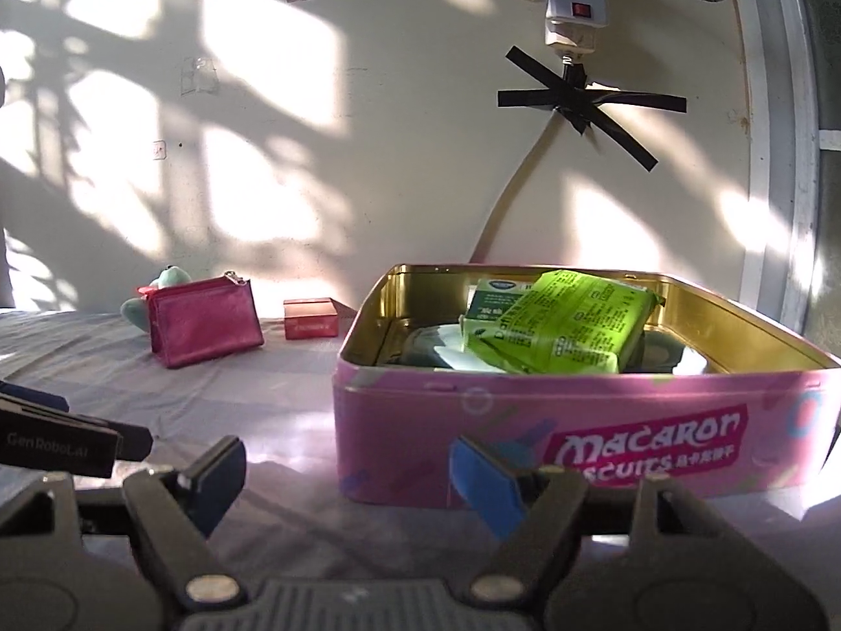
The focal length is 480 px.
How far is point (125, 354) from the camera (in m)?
0.442
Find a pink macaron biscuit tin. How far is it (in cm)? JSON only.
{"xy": [590, 426], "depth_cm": 19.4}
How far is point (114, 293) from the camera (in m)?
0.623
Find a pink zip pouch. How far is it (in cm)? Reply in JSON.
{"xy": [204, 326], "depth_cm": 42.3}
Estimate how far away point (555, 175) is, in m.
0.485
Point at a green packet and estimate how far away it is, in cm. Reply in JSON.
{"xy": [557, 329], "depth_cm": 24.4}
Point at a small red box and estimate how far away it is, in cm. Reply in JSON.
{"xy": [311, 319], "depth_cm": 49.1}
